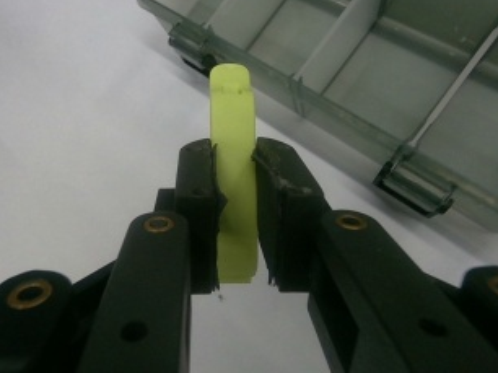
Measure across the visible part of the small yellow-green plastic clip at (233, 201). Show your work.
Real span ≈ 6.1 cm
Edges: (231, 64), (235, 282)
Span in pixels = sqrt((235 - 231)^2 + (282 - 64)^2) = 218 px
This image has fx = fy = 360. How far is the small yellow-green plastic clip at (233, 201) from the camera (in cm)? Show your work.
Depth = focal length * real span / span in pixels = 360 * 6.1 / 218 = 10.1 cm
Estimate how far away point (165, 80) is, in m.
0.21
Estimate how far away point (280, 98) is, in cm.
17.1
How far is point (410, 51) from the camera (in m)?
0.17
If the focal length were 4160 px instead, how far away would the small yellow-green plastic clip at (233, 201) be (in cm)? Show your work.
Depth = focal length * real span / span in pixels = 4160 * 6.1 / 218 = 116.4 cm
